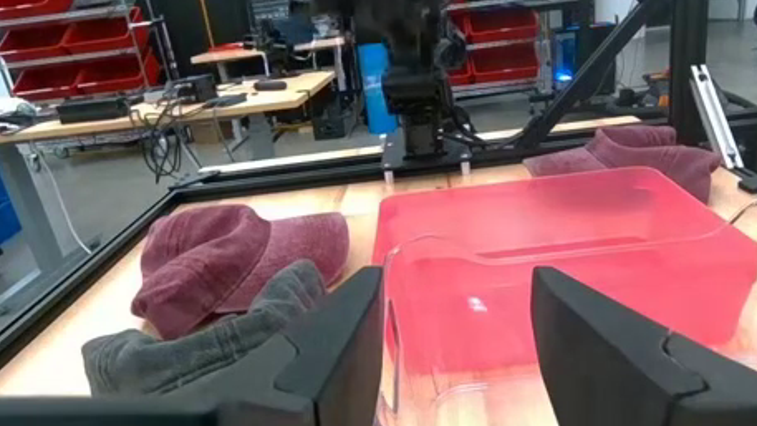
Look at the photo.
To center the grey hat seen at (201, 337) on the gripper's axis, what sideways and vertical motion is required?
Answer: 0.149 m left, 0.148 m down
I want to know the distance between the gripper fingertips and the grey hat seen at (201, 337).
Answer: 0.291 m
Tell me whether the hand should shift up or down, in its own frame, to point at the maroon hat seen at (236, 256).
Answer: down
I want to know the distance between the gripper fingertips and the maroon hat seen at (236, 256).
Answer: 0.390 m
